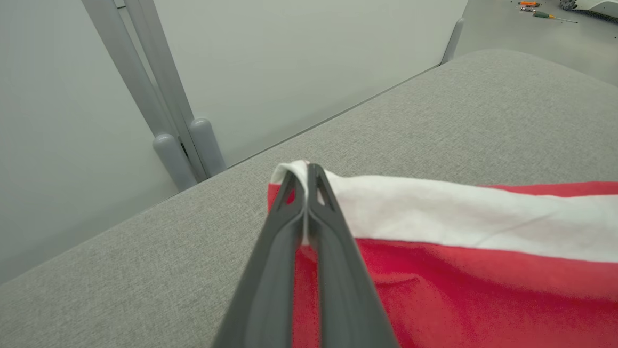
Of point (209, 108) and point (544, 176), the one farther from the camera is point (209, 108).
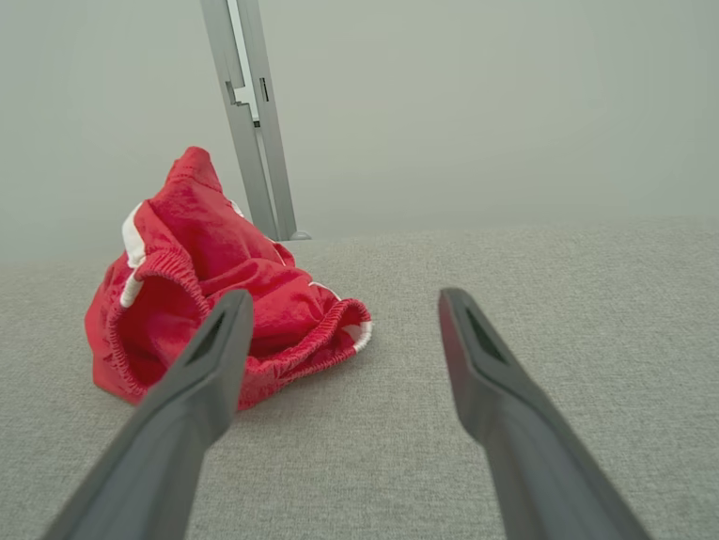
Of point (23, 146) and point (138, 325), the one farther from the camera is point (23, 146).
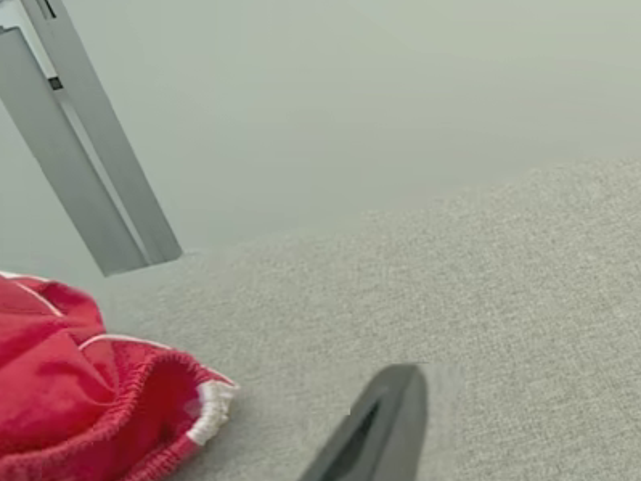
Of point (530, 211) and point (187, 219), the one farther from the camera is point (187, 219).
